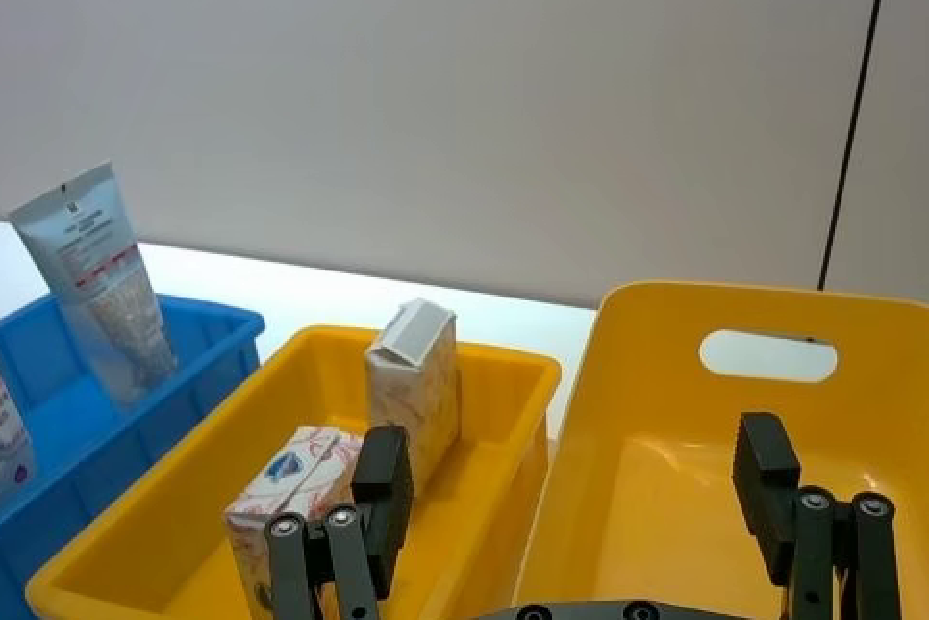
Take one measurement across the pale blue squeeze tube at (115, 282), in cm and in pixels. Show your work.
Actual span ≈ 5.5 cm
Endpoints: (64, 311), (145, 267)
Span in the image = √((145 − 64)² + (311 − 267)²) = 92 px
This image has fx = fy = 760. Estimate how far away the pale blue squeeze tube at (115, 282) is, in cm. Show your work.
Distance = focal length × actual span / span in the image = 760 × 5.5 / 92 = 45.4 cm
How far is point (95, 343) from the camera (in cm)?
47.3
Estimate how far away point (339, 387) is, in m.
0.520
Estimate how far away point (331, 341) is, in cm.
50.0
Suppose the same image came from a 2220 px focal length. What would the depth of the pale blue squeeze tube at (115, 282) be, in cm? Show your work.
Distance = focal length × actual span / span in the image = 2220 × 5.5 / 92 = 132.7 cm
